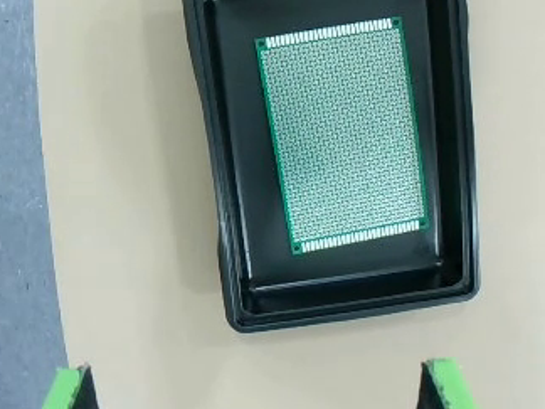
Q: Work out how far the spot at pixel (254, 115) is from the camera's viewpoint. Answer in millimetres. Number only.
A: 320
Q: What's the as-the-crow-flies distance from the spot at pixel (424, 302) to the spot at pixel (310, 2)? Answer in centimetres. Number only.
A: 17.3
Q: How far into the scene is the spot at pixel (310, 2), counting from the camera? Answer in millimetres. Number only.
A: 307
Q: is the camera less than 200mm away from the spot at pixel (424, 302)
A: No.
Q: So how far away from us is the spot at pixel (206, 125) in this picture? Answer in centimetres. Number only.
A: 29.1
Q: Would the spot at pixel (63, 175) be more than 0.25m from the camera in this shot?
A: Yes.
